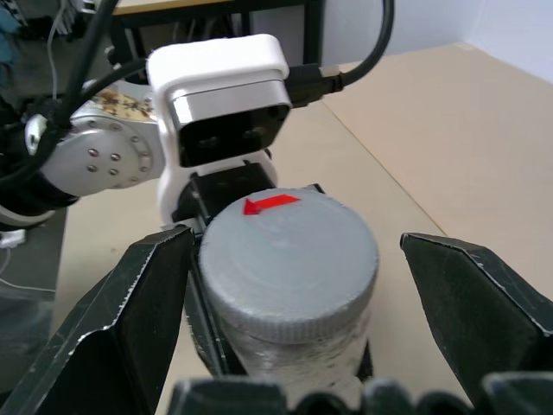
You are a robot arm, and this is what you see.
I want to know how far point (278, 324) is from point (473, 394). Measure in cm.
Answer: 4.4
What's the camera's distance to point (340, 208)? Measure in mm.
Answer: 98
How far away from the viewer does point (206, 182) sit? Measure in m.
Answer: 0.142
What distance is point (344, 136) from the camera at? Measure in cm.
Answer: 50.3
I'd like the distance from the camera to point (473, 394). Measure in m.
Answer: 0.071
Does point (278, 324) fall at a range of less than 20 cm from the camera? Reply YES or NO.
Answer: YES.
